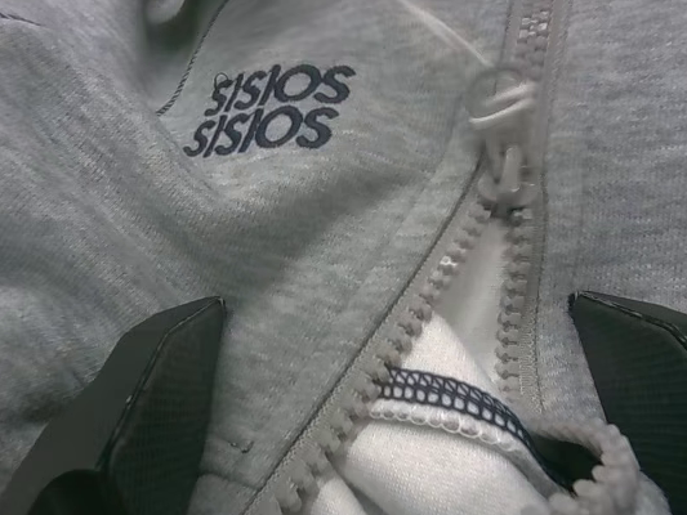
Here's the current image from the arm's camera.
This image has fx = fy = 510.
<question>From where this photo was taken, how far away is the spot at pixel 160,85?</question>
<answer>5.3 inches.</answer>
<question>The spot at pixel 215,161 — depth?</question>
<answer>4.4 inches.</answer>
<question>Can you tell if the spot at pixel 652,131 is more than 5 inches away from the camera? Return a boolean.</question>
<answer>False</answer>
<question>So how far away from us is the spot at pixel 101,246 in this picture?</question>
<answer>3.7 inches.</answer>
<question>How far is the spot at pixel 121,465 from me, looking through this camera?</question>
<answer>2.3 inches.</answer>
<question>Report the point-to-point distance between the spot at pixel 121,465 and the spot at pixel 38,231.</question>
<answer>1.9 inches.</answer>
